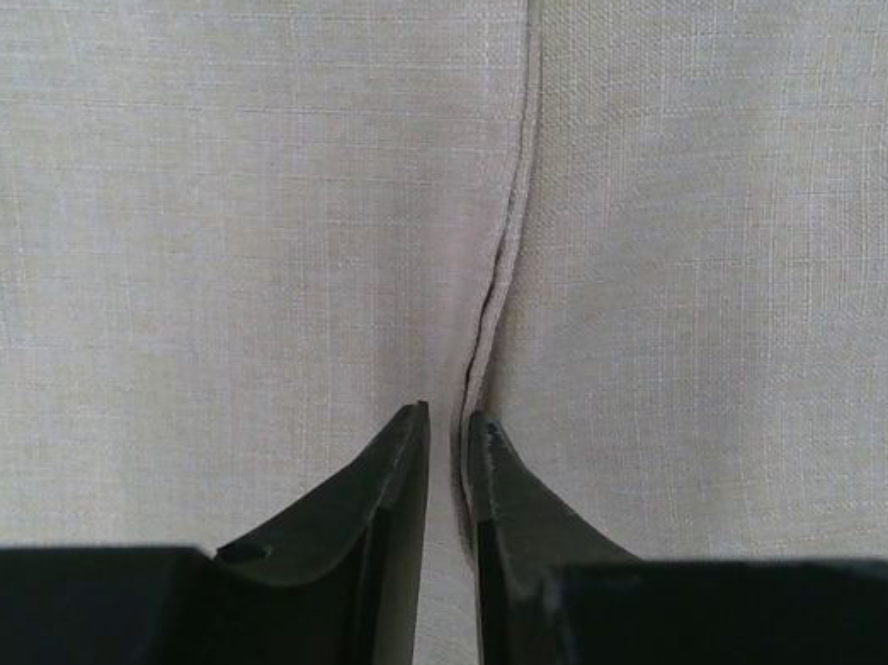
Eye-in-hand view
Input: Is the closest approach of the TCP's axis to the cloth located at column 647, row 181 within 4.3 cm? (yes/no)
Output: No.
Input: Distance the end effector must still advance to draw level with the cloth located at column 647, row 181? A rough figure will do.
Output: 5 cm.
